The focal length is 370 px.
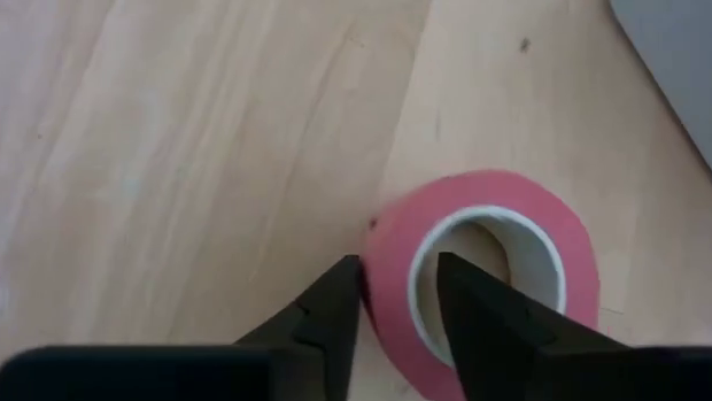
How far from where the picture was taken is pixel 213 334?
97mm

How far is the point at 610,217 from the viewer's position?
0.11 metres

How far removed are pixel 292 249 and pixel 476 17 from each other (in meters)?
0.09

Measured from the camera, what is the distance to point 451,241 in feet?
0.35

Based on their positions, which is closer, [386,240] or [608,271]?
[386,240]

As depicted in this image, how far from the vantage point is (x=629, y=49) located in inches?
4.68

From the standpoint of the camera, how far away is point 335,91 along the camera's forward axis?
105 millimetres

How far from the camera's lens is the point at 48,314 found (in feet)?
0.30

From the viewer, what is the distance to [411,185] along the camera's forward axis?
0.349 feet

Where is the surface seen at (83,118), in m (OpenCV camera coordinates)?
(-0.071, -0.021, 0.096)

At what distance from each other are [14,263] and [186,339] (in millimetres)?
46

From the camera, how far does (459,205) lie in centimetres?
9.0

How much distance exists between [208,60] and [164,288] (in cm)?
6.2

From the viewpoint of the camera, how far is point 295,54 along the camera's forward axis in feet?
0.34

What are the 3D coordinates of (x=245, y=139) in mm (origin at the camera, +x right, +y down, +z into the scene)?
(-30, -17, 101)

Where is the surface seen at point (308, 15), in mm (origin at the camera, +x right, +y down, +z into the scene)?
(-14, -53, 106)

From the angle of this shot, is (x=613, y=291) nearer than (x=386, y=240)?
No

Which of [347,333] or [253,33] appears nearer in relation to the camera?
[347,333]

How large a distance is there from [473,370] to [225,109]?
8.9 cm

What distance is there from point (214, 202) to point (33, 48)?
0.06 m

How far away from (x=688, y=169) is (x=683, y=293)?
0.04 metres
